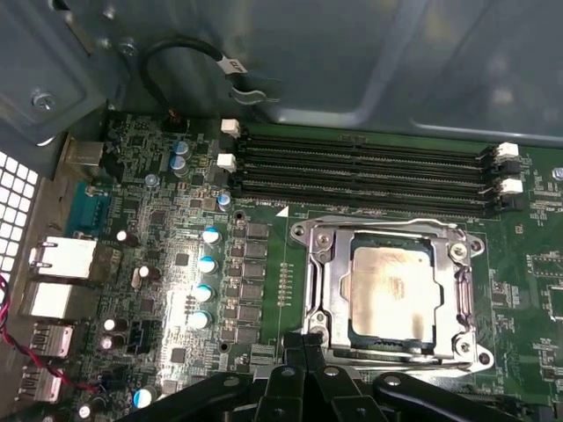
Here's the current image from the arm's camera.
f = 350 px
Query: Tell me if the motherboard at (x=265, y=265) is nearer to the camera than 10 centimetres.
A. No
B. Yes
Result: A. No
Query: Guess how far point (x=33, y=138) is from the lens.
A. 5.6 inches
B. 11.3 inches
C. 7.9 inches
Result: A. 5.6 inches
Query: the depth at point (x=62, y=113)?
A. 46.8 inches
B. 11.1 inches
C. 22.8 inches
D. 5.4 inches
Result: D. 5.4 inches
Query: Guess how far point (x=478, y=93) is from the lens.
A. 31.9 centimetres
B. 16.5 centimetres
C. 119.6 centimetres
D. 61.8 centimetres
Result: B. 16.5 centimetres
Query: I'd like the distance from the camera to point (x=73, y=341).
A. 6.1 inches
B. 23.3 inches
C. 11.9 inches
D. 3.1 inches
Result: A. 6.1 inches
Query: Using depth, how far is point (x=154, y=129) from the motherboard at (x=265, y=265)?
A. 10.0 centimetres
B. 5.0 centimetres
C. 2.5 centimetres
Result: A. 10.0 centimetres
